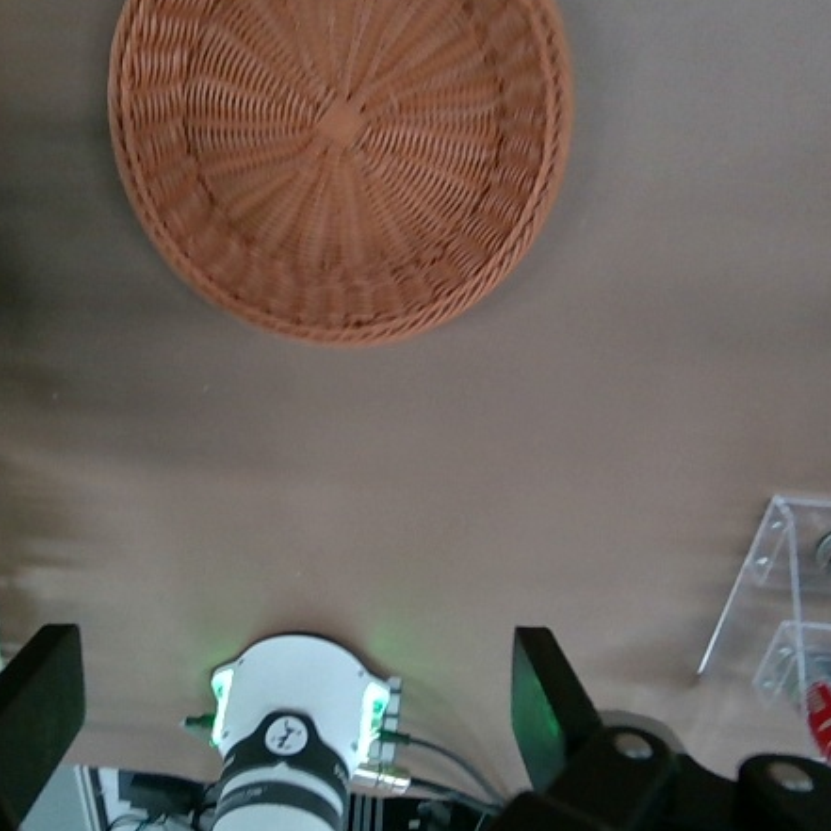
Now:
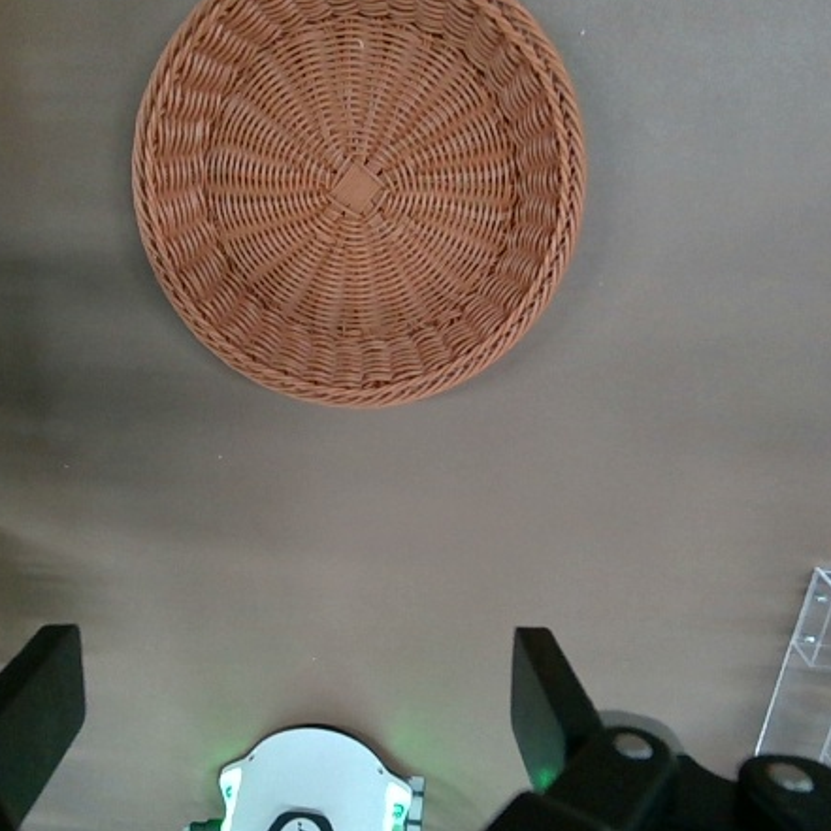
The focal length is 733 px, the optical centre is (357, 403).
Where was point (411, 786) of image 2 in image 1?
[389, 685]
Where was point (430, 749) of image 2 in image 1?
[407, 652]
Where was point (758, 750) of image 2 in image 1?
[708, 656]
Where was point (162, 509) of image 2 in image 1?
[151, 437]
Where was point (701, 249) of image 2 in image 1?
[685, 191]
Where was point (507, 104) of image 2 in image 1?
[494, 38]
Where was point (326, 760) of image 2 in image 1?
[311, 664]
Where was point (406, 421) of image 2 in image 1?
[387, 355]
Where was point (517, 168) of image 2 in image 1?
[502, 106]
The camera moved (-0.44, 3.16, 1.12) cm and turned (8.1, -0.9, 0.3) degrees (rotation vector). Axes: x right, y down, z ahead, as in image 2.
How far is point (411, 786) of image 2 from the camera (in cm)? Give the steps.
In image 1: (389, 685)
Lens distortion: small
Corrected for the turn = (389, 685) rotated by (-8.1, 0.9, -0.3) degrees = (405, 812)
Disparity in y = 812 − 786 = 26 px
Pixels from centre = 812 − 403 = 409 px
Depth = (focal length × move down − pixels from centre × move ahead) / disparity = (733 × 3.16 − 409 × 1.12) / 26 = (2316.28 − 458.08) / 26 = 1858.2 / 26 = 71.5 cm
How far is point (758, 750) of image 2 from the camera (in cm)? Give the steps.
In image 1: (708, 656)
Lens distortion: small
Corrected for the turn = (708, 656) rotated by (-8.1, 0.9, -0.3) degrees = (746, 779)
Disparity in y = 779 − 750 = 29 px
Pixels from centre = 779 − 403 = 376 px
Depth = (focal length × move down − pixels from centre × move ahead) / disparity = (733 × 3.16 − 376 × 1.12) / 29 = (2316.28 − 421.12) / 29 = 1895.16 / 29 = 65.4 cm
